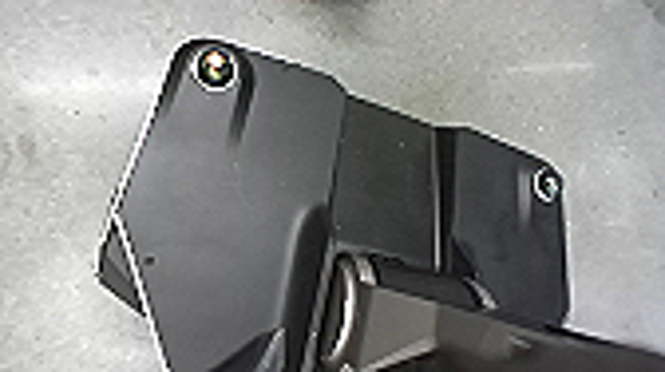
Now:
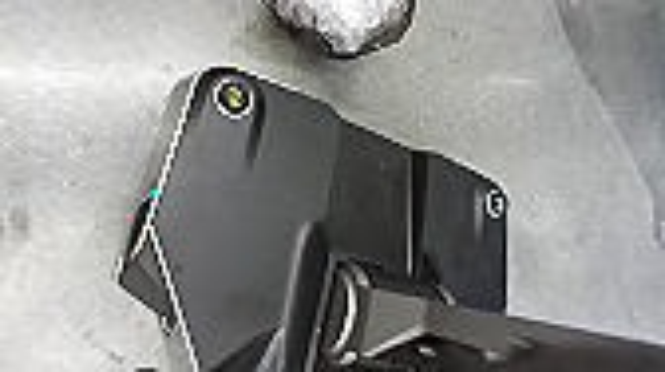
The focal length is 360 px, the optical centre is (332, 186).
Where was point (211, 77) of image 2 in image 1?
[189, 50]
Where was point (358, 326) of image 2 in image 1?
[355, 334]
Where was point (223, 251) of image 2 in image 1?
[202, 241]
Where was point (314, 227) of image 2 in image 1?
[312, 214]
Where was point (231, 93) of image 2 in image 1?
[209, 64]
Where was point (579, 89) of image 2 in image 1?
[651, 56]
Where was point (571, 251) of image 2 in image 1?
[654, 247]
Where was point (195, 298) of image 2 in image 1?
[167, 296]
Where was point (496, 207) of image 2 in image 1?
[548, 189]
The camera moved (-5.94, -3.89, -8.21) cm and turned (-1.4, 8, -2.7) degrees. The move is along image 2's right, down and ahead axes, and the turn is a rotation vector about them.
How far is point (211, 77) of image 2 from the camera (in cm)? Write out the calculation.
Same point in image 1: (189, 50)
Lens distortion: small
Without the rotation = (189, 50) rotated by (1.4, -8, 2.7) degrees = (133, 22)
Disparity in x = 133 − 211 = -78 px
Pixels from centre = 133 − 332 = -199 px
Depth = (focal length × move right − pixels from centre × move ahead) ÷ disparity = (360 × (-5.94) − (-199) × (-8.21)) ÷ (-78) = (-2138.4 − 1633.79) ÷ (-78) = -3772.19 ÷ (-78) = 48.4 cm
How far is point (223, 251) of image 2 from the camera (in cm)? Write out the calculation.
Same point in image 1: (202, 241)
Lens distortion: small
Without the rotation = (202, 241) rotated by (1.4, -8, 2.7) degrees = (140, 227)
Disparity in x = 140 − 223 = -83 px
Pixels from centre = 140 − 332 = -192 px
Depth = (focal length × move right − pixels from centre × move ahead) ÷ disparity = (360 × (-5.94) − (-192) × (-8.21)) ÷ (-83) = (-2138.4 − 1576.32) ÷ (-83) = -3714.72 ÷ (-83) = 44.8 cm
